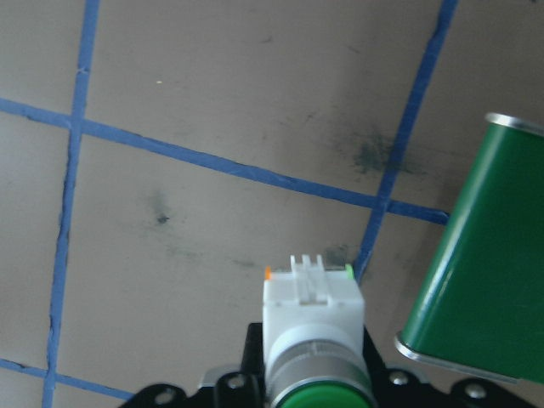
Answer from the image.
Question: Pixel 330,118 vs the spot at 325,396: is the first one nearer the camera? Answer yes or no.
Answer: no

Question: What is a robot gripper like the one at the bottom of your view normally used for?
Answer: It is used for grasping and holding objects.

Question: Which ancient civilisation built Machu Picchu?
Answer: The Inca

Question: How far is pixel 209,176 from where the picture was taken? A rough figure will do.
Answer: Estimated at 0.31 m.

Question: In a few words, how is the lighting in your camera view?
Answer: Dim and fairly even

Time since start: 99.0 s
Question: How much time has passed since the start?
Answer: 99.0 s

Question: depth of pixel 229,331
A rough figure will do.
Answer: 0.34 m.

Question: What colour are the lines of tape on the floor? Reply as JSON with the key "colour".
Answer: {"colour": "blue"}

